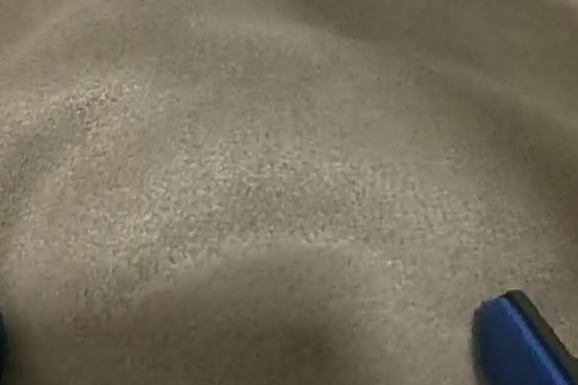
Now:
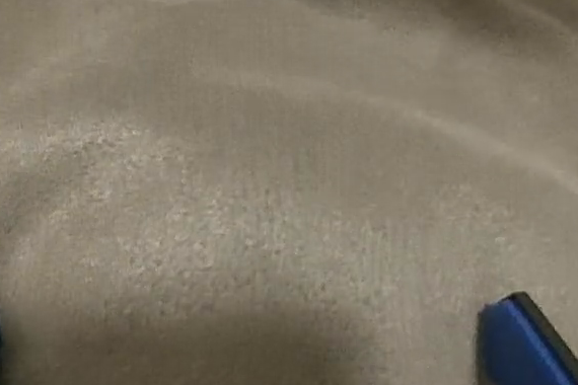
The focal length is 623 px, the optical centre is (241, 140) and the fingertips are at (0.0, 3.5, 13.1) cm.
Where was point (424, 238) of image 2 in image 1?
[423, 176]
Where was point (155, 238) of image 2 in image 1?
[160, 185]
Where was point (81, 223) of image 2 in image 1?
[86, 177]
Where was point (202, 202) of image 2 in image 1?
[204, 148]
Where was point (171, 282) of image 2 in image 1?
[178, 227]
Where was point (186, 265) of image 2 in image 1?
[191, 211]
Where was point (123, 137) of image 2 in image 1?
[124, 92]
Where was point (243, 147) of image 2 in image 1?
[242, 95]
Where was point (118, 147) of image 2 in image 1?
[120, 101]
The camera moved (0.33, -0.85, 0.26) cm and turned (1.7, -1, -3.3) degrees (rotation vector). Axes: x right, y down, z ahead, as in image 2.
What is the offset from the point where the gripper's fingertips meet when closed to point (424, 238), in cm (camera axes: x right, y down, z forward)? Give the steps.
In image 1: (423, 176)
Lens distortion: too large to triangulate
Depth ≈ 13.1 cm
Right of the camera ≈ 4.0 cm
Down from the camera ≈ 2.1 cm
Offset = (right, down, depth) - fingertips = (4.0, 2.1, 13.1) - (0.0, 3.5, 13.1) = (4.0, -1.4, 0.0) cm
Between the fingers? maybe
